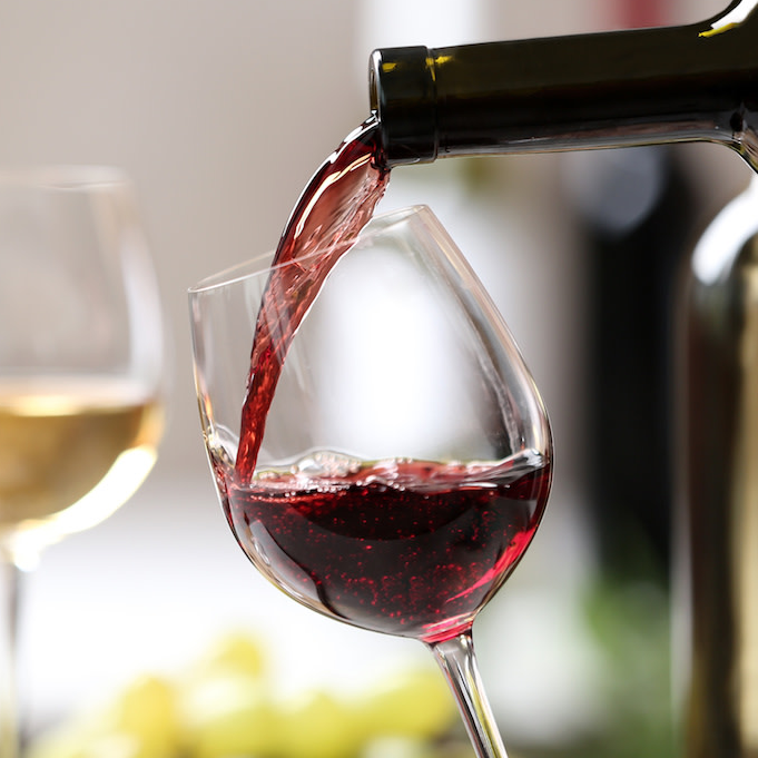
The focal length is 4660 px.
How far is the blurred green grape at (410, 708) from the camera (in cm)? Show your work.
Opposite edges: (362, 711), (457, 711)
True span ≈ 3.2 cm
Span in pixels = 457 - 362 = 95 px
Depth = focal length · true span / span in pixels = 4660 · 3.2 / 95 = 157.0 cm
